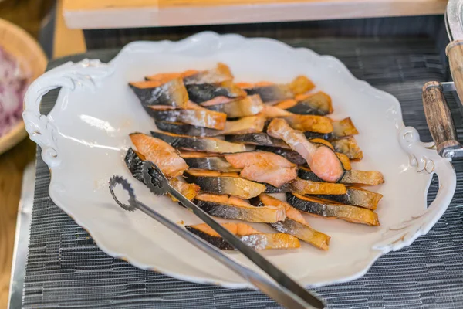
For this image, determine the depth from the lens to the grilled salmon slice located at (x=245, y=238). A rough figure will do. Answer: Around 71 cm.
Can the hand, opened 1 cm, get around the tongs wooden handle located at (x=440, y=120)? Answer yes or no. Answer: no
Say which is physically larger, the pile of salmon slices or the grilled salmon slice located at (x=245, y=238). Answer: The pile of salmon slices, at its longest.
